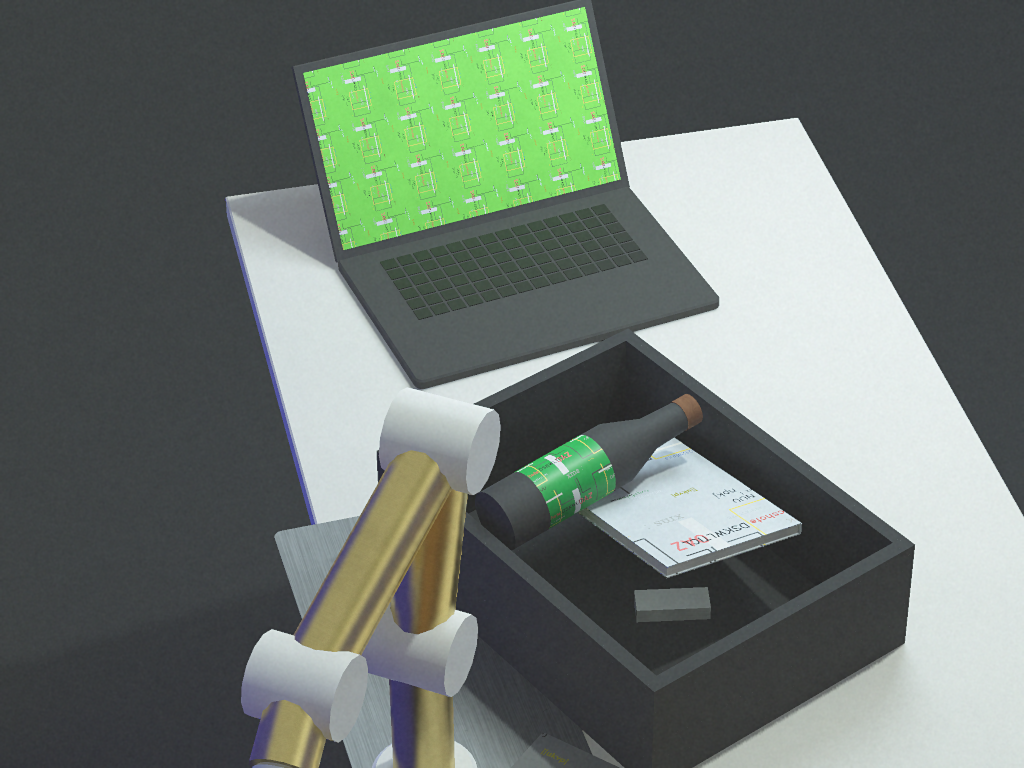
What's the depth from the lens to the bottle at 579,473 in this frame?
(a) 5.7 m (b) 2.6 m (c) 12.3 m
b
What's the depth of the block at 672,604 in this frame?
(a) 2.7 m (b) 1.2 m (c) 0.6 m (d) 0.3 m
a
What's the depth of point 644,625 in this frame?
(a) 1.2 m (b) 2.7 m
b
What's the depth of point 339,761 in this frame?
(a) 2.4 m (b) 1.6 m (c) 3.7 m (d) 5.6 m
c
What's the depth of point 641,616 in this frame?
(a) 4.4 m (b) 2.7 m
b
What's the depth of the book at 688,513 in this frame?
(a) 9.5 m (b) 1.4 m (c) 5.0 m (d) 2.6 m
d
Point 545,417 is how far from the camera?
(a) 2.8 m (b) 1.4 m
a
